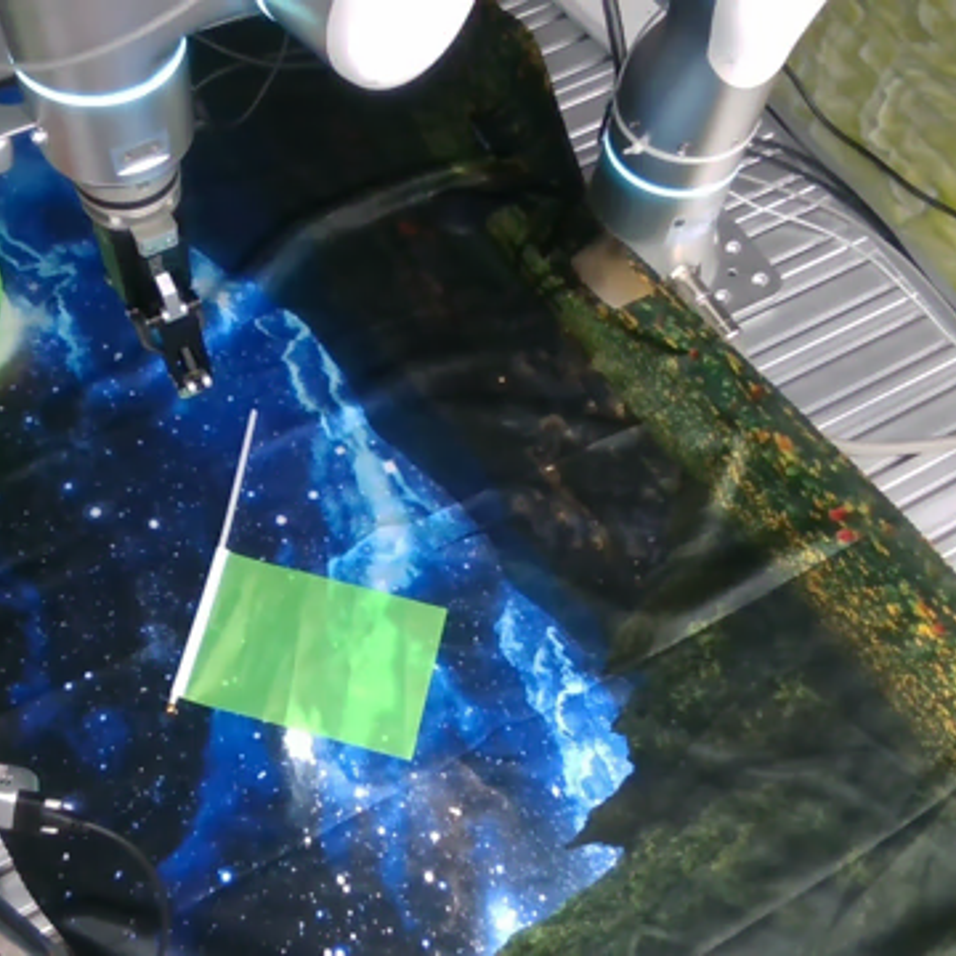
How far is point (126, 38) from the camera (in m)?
0.642
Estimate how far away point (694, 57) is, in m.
0.948
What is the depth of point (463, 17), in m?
0.650
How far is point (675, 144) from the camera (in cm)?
102.5
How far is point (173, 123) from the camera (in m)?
0.721
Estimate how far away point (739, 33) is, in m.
0.898
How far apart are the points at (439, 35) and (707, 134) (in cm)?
44.1
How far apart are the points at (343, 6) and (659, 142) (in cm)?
49.7
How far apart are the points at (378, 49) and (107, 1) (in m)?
0.139
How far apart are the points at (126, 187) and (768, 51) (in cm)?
51.7
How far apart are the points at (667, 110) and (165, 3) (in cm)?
50.4
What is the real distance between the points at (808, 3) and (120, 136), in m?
0.537
